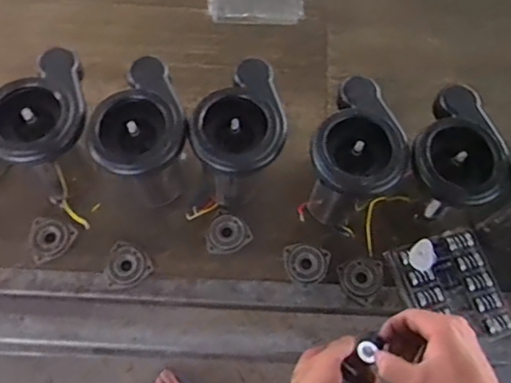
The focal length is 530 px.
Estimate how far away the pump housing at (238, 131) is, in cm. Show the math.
Edge pixels: (256, 58), (223, 205)
Physical span ≈ 21.5 cm
Apparent span = √((256 - 223)² + (205 - 58)²) = 151 px
Depth = focal length × physical span / apparent span = 530 × 21.5 / 151 = 75.5 cm
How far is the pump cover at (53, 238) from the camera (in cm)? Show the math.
Edge pixels: (28, 236), (77, 236)
Physical span ≈ 7.2 cm
Apparent span = 77 - 28 = 49 px
Depth = focal length × physical span / apparent span = 530 × 7.2 / 49 = 77.9 cm
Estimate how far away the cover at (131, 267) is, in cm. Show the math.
Edge pixels: (105, 268), (153, 268)
Physical span ≈ 7.1 cm
Apparent span = 153 - 105 = 48 px
Depth = focal length × physical span / apparent span = 530 × 7.1 / 48 = 78.4 cm
